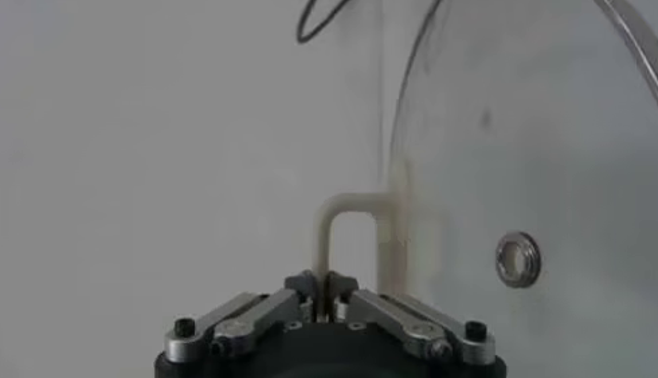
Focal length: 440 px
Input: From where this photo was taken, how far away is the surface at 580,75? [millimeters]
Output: Around 212 mm.
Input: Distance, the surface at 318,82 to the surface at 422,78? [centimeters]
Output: approx 17.8 cm
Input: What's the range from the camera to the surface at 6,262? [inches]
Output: Depth: 20.7 in.
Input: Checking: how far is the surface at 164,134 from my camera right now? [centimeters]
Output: About 54.3 cm.
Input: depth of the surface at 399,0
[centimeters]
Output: Roughly 49.4 cm.
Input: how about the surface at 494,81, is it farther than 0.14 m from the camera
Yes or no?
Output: yes
